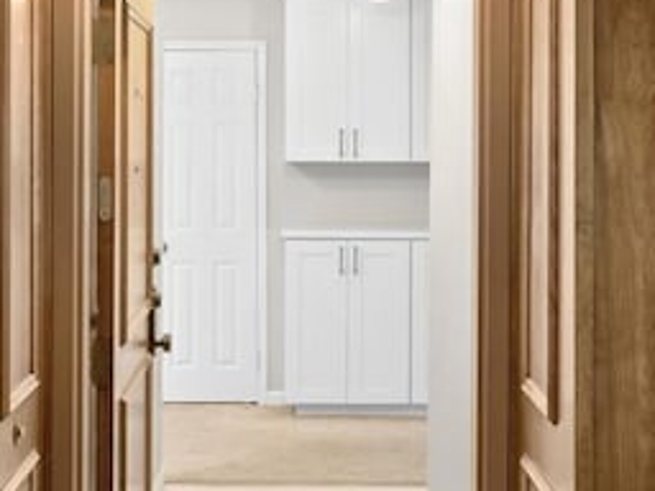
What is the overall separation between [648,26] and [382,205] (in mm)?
5193

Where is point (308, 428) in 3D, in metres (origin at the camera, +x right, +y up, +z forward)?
(-0.11, -1.03, 7.04)

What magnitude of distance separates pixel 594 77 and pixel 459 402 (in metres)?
1.97

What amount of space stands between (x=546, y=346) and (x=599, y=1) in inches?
28.9

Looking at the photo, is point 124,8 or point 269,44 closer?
point 124,8

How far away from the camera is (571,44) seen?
2332 millimetres

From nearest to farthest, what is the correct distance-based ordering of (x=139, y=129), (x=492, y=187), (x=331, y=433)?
(x=492, y=187) → (x=139, y=129) → (x=331, y=433)

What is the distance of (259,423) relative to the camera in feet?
23.4

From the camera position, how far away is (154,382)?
4.61m

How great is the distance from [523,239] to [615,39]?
692 mm

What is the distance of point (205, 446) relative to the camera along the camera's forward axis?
21.6ft

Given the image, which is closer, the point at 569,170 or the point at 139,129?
the point at 569,170

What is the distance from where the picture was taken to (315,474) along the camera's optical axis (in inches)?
241

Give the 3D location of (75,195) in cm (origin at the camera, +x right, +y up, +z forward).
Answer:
(-60, 12, 288)

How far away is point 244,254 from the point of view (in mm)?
7519

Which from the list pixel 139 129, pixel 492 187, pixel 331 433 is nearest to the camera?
pixel 492 187

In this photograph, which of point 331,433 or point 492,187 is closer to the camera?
point 492,187

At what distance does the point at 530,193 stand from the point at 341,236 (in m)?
4.55

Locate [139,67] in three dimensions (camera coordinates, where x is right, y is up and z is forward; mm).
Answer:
(-596, 562, 3835)

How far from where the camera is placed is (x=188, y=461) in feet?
20.6

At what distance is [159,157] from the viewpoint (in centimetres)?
736

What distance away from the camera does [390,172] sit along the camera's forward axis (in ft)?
24.4

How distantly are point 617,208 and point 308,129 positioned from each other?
505 cm
